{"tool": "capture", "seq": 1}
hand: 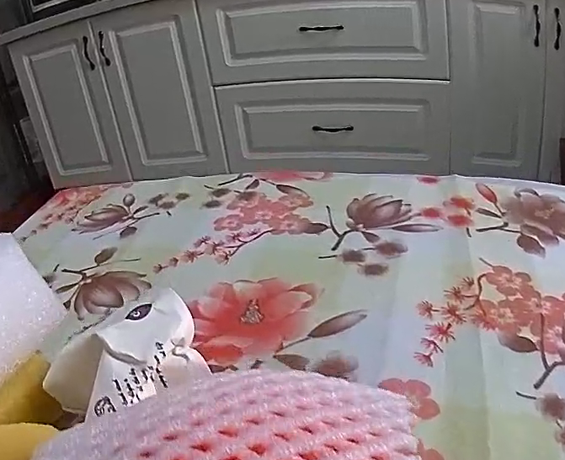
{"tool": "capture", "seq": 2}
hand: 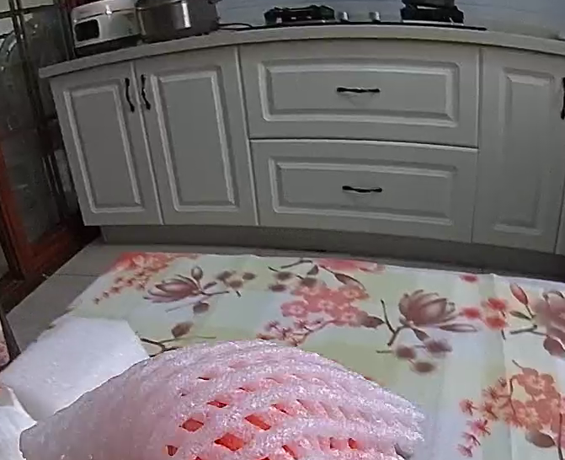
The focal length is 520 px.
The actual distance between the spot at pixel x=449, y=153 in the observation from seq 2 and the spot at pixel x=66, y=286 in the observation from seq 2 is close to 1416 mm.
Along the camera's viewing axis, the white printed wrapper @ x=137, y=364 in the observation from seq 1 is 189 mm out.
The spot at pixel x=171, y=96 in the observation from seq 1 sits 1688 mm from the camera.
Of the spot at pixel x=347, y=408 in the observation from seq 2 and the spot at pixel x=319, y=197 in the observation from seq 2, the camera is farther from the spot at pixel x=319, y=197 in the observation from seq 2.
